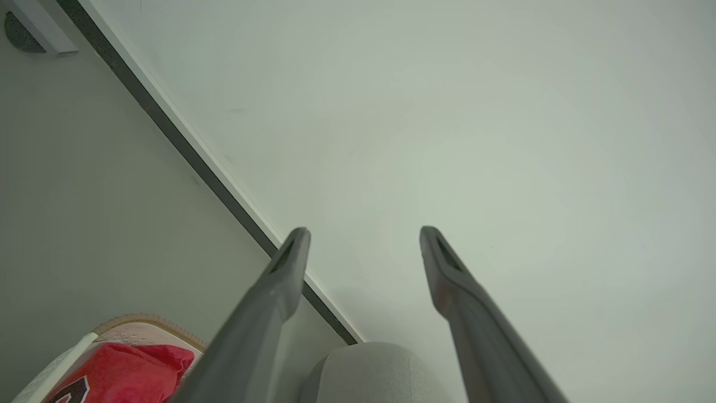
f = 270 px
Q1. how far apart the surface at 324,55 and the surface at 340,200
[millimeters]
A1. Around 325 millimeters

Q2. how far apart the surface at 494,285 and the surface at 98,53
[millimeters]
A2. Around 1140 millimeters

Q3. how far apart the surface at 351,323 and the surface at 415,251
[millimeters]
A3. Around 386 millimeters

Q4. Looking at this photo, what's the depth of the surface at 351,323? [millimeters]
A4. Around 958 millimeters

Q5. How much farther into the scene does the surface at 494,285 lie than the surface at 98,53? [millimeters]
A5. Around 274 millimeters

